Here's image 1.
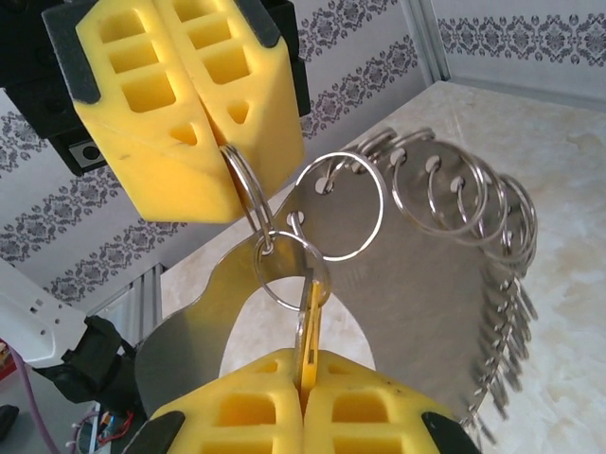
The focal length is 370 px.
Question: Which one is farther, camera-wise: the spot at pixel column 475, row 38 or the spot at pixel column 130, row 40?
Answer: the spot at pixel column 475, row 38

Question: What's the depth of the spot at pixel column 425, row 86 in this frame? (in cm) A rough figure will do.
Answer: 83 cm

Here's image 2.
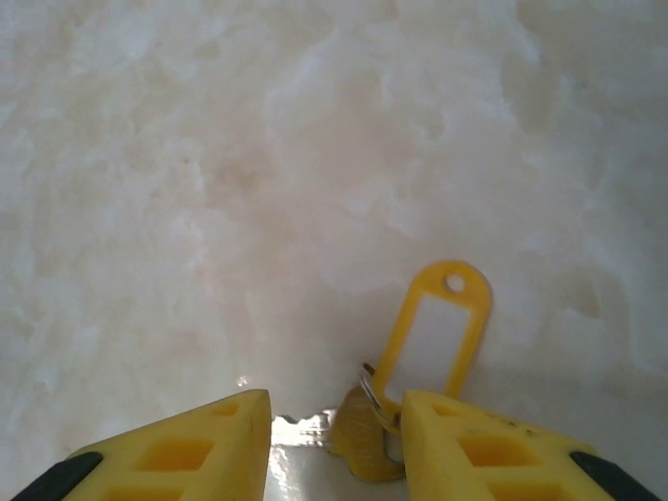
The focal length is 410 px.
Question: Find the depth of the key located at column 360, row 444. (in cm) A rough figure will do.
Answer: 11 cm

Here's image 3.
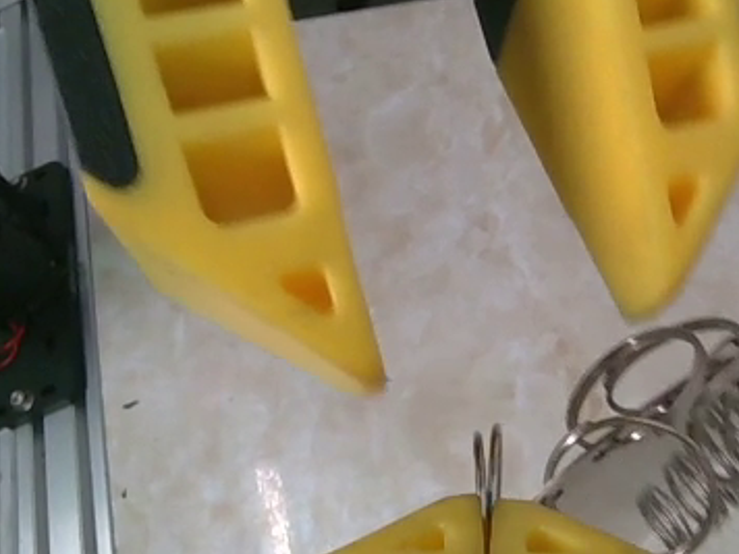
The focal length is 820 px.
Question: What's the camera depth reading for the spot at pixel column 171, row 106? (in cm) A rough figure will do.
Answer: 10 cm

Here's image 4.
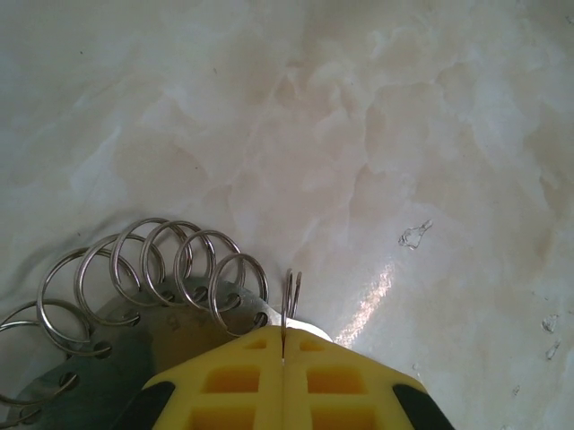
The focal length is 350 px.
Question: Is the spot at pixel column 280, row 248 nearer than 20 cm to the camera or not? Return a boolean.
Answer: true

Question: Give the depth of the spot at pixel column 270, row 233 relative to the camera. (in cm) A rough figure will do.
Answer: 11 cm

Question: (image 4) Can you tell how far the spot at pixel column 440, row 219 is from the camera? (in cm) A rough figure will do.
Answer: 13 cm

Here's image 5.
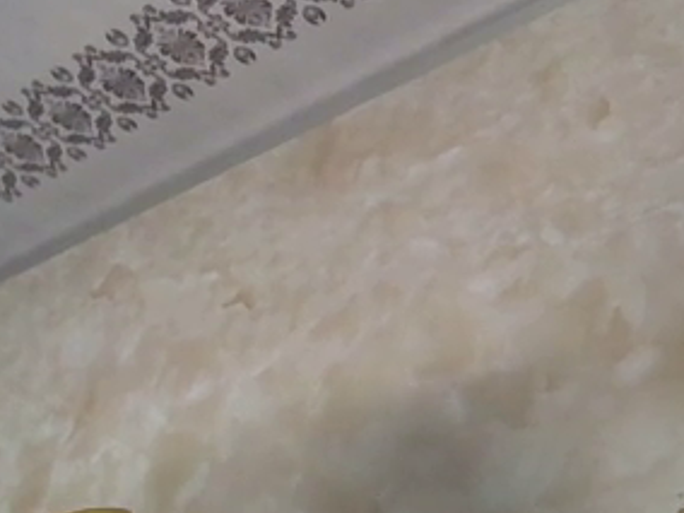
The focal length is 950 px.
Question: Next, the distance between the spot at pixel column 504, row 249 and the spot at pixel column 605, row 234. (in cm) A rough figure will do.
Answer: 5 cm

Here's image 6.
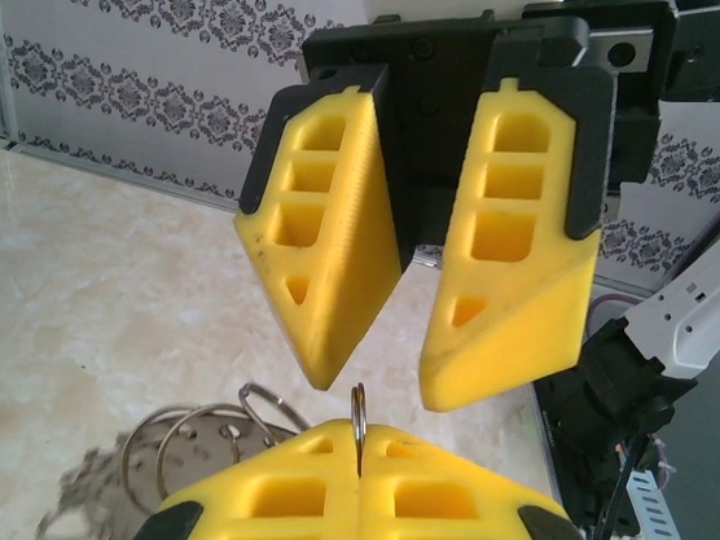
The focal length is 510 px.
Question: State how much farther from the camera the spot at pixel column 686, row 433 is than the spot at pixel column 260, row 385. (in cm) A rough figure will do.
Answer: 12 cm

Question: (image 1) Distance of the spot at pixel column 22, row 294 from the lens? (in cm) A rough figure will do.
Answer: 39 cm

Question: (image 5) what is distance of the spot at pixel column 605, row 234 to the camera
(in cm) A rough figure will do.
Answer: 38 cm

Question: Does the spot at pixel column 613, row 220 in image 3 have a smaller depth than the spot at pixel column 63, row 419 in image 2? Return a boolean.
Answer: true

